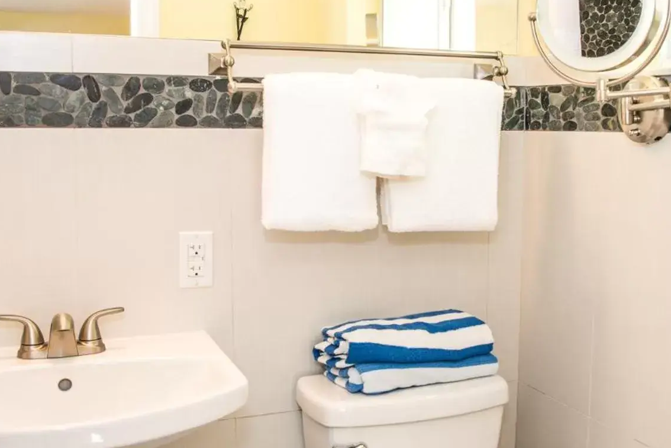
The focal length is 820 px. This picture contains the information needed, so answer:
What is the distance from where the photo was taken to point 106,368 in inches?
61.6

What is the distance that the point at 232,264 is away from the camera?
5.80 feet

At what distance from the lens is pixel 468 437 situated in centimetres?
174

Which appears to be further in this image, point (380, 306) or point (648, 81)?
point (380, 306)

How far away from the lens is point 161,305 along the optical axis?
173cm

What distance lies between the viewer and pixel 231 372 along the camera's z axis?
150 centimetres

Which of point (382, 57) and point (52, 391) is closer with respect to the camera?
point (52, 391)

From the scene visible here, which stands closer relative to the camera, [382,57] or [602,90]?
[602,90]

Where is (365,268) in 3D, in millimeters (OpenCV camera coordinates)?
(69, 102, 1879)

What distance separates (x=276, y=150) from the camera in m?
1.62

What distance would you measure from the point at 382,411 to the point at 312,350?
0.85ft

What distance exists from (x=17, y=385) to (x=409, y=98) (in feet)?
2.99

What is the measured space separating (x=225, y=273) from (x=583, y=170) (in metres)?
0.80

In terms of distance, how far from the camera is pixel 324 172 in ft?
5.39

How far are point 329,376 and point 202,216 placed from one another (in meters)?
0.43

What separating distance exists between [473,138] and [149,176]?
68 centimetres

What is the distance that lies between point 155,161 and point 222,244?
0.22 m

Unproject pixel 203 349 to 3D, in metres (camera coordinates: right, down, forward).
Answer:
(-0.26, 0.25, 1.64)

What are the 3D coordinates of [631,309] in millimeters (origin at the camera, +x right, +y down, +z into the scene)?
(594, 171, 1624)

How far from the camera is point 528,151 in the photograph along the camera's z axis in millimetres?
1953

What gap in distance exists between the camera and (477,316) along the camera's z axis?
198 cm
